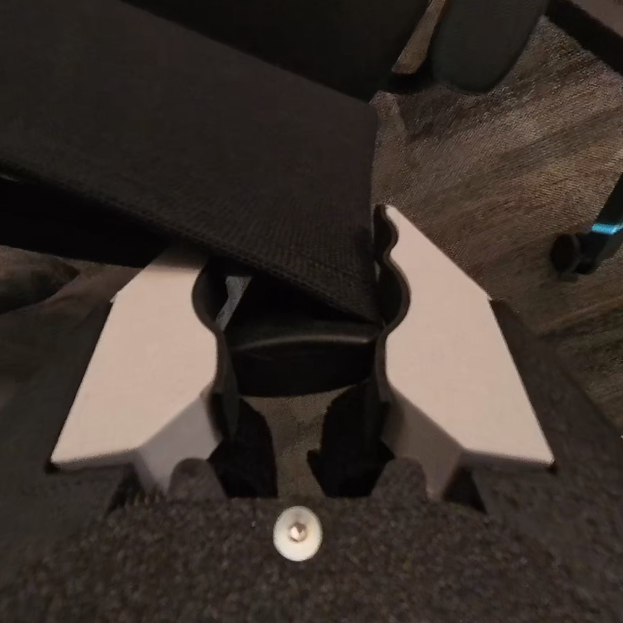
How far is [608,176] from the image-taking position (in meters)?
1.014

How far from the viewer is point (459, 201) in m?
1.031

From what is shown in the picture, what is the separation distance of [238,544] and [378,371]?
37 mm

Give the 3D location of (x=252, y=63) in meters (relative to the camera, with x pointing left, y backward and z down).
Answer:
(0.026, -0.162, -0.109)

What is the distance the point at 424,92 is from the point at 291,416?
3.098 feet

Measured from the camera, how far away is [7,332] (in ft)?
0.972

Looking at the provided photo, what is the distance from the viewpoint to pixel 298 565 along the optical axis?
0.052 metres

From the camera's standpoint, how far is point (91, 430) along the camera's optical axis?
68mm

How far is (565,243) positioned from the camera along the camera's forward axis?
1012 millimetres

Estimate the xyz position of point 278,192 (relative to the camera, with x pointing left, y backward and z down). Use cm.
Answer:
(1.0, -11.6, -3.6)

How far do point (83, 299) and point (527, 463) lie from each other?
0.405 metres

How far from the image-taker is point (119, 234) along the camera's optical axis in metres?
0.155

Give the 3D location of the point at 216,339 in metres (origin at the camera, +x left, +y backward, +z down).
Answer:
(0.019, -0.083, 0.005)

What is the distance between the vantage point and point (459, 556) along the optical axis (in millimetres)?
53

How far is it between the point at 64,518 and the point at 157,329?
0.119 feet

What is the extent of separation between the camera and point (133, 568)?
51 mm
